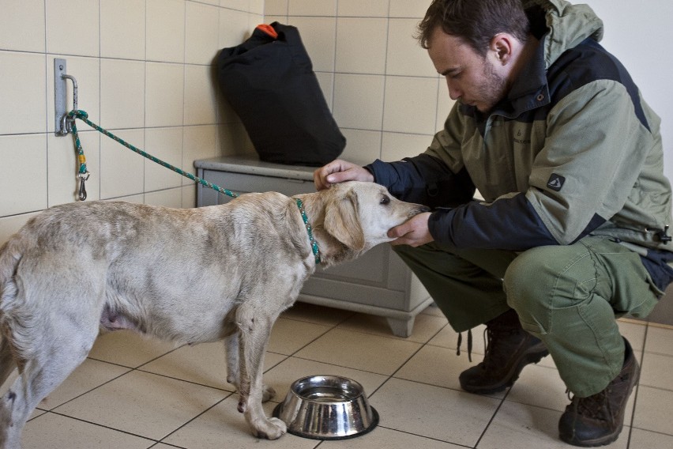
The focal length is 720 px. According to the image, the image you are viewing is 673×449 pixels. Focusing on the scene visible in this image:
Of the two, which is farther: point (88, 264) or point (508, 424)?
point (508, 424)

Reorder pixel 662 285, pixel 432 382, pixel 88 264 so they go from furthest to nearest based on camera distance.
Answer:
pixel 432 382
pixel 662 285
pixel 88 264

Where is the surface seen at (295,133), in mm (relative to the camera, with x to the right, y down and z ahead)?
(-191, -416, 3330)

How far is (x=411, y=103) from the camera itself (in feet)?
11.7

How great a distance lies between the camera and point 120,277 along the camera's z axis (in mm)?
1941

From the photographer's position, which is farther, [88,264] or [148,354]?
[148,354]

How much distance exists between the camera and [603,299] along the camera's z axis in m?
2.10

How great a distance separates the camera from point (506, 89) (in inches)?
88.8

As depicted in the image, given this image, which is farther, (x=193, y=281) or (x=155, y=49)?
(x=155, y=49)

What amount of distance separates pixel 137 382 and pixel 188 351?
346 millimetres

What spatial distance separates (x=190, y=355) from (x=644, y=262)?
1670 millimetres

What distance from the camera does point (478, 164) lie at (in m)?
2.43

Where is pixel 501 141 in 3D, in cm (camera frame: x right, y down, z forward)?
(53, -27, 232)

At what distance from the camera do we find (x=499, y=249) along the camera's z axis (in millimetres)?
2357

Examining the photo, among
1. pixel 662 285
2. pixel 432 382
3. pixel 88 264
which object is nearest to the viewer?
pixel 88 264

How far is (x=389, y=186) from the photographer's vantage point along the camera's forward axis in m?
2.56

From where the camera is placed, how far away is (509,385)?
2.61 m

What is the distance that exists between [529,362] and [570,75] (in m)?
1.09

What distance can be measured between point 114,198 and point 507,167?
5.17ft

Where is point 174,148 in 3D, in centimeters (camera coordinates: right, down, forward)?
(-73, -34, 327)

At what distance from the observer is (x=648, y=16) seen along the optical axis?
3.25 m

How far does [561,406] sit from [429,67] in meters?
1.75

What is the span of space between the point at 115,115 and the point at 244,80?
68 centimetres
